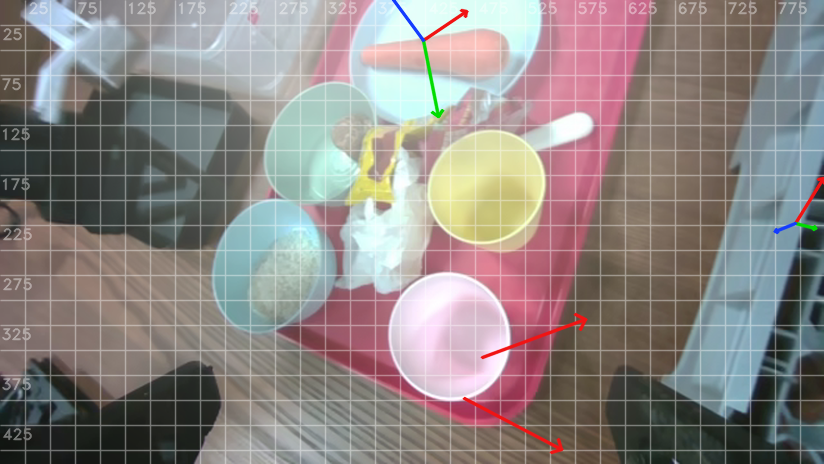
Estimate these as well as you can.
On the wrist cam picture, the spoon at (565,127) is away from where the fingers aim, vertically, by 0.9cm up.
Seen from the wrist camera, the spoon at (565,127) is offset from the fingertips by 12.4cm right.
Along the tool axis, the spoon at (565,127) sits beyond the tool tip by 26.6cm.
